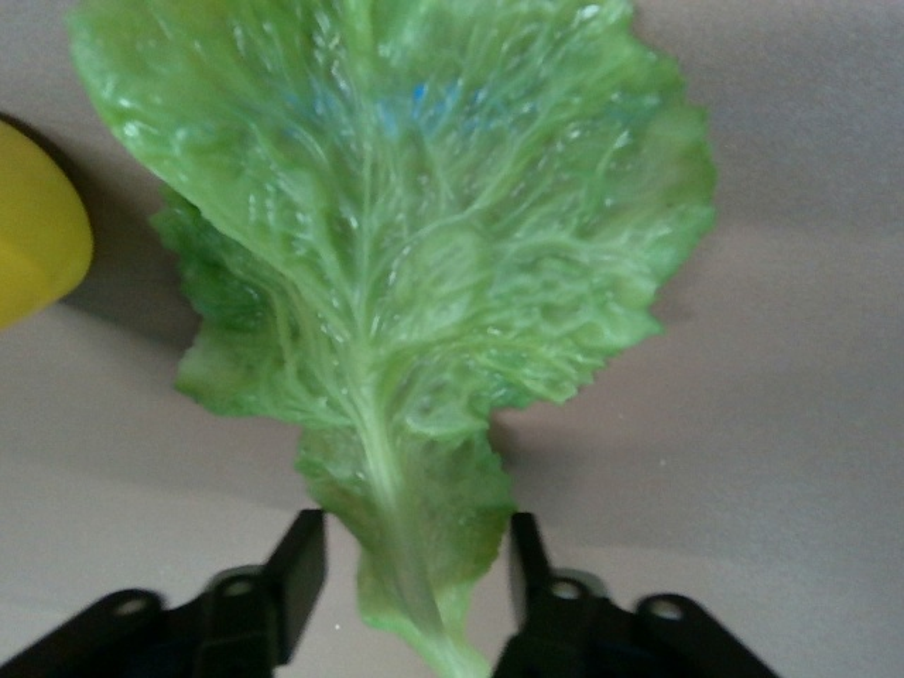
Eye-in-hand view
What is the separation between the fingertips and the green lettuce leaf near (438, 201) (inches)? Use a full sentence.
The green lettuce leaf near (438, 201) sits 4.2 inches from the gripper's fingertips.
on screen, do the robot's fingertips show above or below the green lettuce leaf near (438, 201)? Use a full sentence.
In the photo, the robot's fingertips are below the green lettuce leaf near (438, 201).
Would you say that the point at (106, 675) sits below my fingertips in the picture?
Yes.
